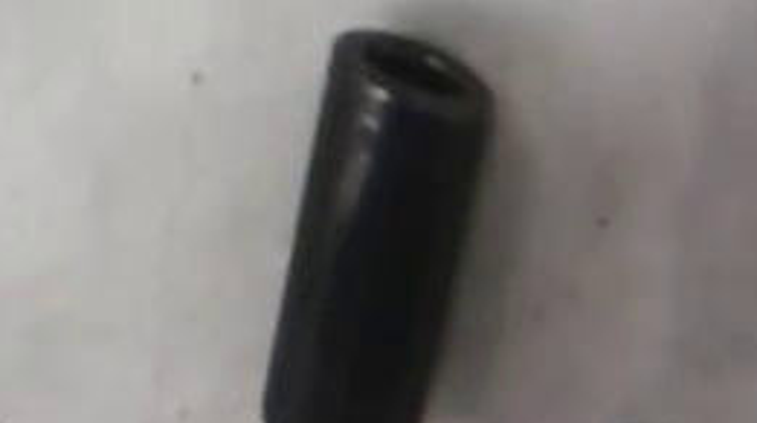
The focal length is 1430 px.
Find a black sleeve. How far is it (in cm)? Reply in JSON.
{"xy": [378, 256], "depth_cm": 13.4}
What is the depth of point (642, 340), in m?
0.144
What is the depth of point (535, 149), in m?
0.143
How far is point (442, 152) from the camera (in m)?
0.132
